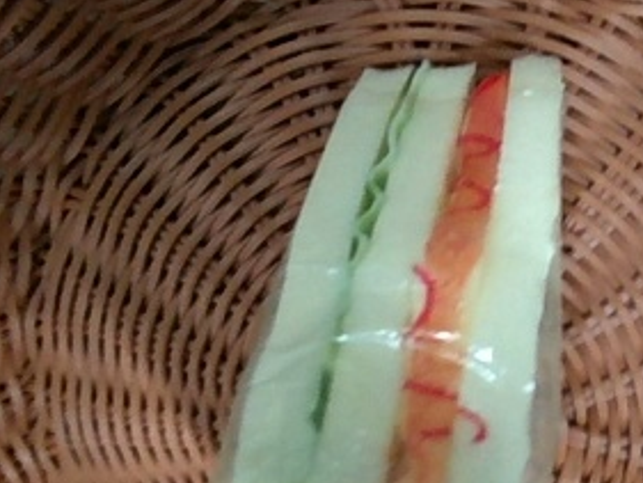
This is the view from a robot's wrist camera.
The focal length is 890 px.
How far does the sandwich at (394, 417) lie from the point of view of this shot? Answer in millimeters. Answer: 143 millimeters.
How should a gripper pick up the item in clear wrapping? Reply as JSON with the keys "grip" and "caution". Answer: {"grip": "hold it gently by its two sides", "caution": "it looks soft, so avoid squeezing it hard"}
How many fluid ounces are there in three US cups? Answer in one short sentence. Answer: Three US cups are 24 US fluid ounces.
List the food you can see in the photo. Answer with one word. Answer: Sandwich
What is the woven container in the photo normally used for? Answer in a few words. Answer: Holding or carrying things
